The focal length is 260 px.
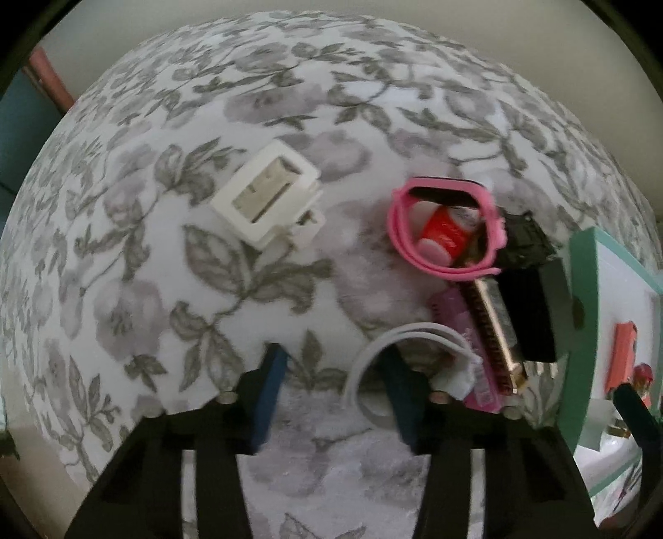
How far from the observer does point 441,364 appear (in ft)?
0.401

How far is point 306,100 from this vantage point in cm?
15.6

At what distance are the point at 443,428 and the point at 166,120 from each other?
0.290 m

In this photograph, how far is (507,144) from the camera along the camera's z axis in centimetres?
15.6

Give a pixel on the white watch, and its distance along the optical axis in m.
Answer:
(398, 353), 0.110 m

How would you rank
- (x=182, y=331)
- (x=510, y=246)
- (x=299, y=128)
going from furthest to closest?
(x=299, y=128), (x=182, y=331), (x=510, y=246)

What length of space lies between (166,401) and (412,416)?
0.134 metres

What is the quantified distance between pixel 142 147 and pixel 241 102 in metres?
0.098

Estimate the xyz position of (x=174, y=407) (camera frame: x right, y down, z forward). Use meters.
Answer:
(-0.091, 0.071, 0.116)

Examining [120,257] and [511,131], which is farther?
[511,131]

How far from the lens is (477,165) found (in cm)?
15.0

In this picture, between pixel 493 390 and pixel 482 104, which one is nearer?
pixel 493 390

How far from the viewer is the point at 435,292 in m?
0.131

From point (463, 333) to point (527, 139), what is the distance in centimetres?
20.8

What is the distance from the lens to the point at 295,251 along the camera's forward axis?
0.135 meters

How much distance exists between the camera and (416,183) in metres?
0.120

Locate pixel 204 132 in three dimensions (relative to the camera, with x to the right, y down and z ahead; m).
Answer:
(-0.096, -0.116, 0.152)

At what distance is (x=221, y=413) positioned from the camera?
7.1 cm
